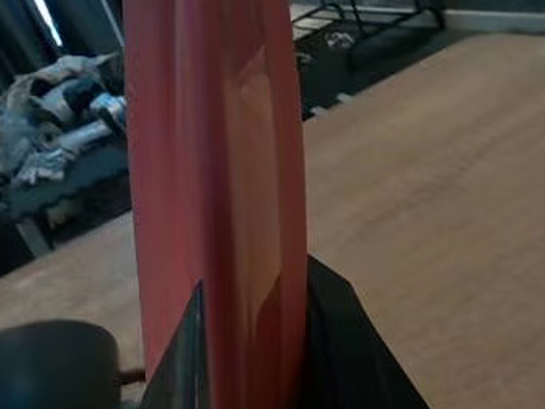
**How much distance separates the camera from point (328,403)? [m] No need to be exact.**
It's about 0.07 meters away.

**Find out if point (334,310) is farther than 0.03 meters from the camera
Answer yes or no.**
Yes.

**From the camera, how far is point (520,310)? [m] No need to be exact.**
Its depth is about 0.32 meters.

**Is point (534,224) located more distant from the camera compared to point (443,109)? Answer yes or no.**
No.

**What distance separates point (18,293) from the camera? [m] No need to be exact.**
That's 0.54 meters.

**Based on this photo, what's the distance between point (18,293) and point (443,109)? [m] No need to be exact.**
Around 0.39 meters, point to point.

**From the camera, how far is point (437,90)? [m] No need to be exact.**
Point (437,90) sits about 0.59 meters away.

